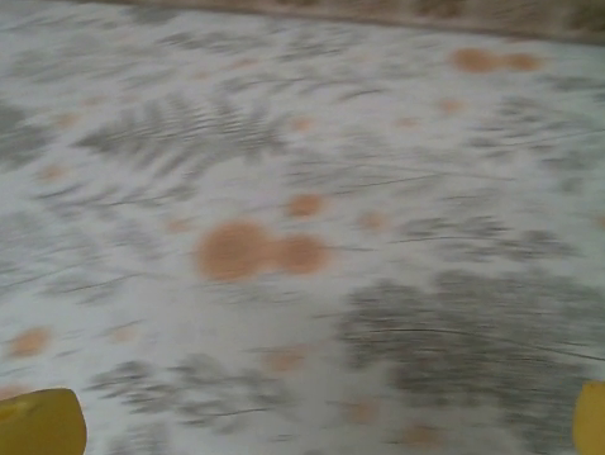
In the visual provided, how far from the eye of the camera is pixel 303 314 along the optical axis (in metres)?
0.272

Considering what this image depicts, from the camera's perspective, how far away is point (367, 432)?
0.760 ft

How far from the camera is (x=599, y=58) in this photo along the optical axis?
15.90 inches

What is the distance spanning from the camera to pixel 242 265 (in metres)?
0.296

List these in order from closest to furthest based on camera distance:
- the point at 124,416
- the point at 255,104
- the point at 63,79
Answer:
1. the point at 124,416
2. the point at 255,104
3. the point at 63,79

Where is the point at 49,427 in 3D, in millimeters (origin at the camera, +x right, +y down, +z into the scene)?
(-43, 34, 86)

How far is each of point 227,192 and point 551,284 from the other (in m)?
0.208

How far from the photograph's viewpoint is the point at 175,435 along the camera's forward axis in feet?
0.778

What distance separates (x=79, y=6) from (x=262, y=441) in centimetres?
47.2

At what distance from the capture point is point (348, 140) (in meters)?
0.358

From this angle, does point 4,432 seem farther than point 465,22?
No

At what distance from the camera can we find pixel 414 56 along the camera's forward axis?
1.375ft

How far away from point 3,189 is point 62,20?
9.05 inches

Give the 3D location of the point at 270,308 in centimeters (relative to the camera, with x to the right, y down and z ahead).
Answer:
(-1.8, 4.5, 27.7)

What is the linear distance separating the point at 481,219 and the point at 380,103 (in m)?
0.130

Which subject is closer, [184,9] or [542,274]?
[542,274]

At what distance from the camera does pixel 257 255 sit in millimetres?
300

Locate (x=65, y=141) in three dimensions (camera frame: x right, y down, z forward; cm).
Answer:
(-17.8, -6.5, 37.5)

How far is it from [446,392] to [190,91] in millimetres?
300

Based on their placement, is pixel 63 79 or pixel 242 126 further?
pixel 63 79

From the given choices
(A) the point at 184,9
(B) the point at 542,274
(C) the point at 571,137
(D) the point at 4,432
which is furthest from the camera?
(A) the point at 184,9

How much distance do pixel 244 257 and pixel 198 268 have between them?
2.8 centimetres

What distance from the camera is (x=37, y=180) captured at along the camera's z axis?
0.351 meters
